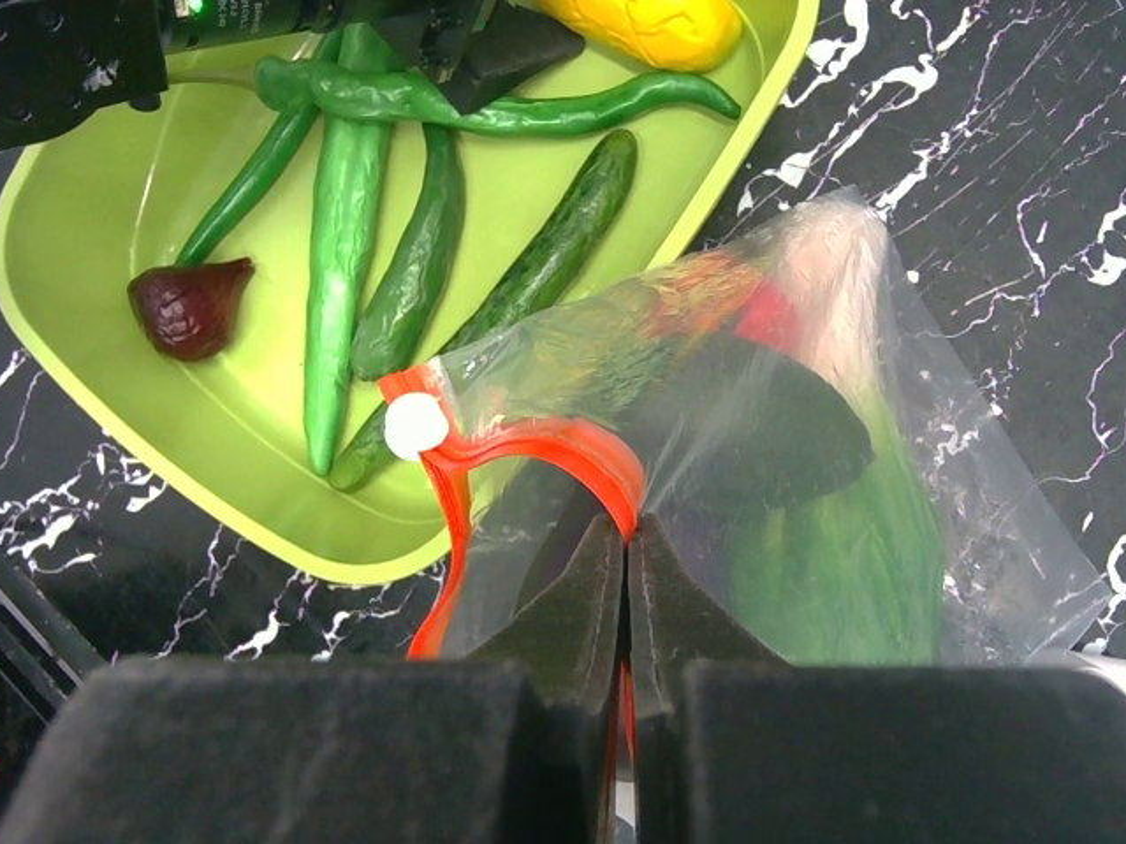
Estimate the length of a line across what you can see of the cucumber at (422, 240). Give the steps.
True size ~ 12.8 cm
Edge pixels: (376, 378), (455, 143)
Apparent size = sqrt((455 - 376)**2 + (378 - 143)**2) = 248 px
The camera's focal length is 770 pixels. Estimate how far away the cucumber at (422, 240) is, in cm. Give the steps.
Depth = focal length * true size / apparent size = 770 * 12.8 / 248 = 39.7 cm
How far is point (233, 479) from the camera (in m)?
0.35
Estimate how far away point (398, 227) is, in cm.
40.1
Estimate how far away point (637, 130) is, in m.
0.39
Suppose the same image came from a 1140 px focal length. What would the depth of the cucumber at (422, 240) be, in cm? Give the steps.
Depth = focal length * true size / apparent size = 1140 * 12.8 / 248 = 58.8 cm
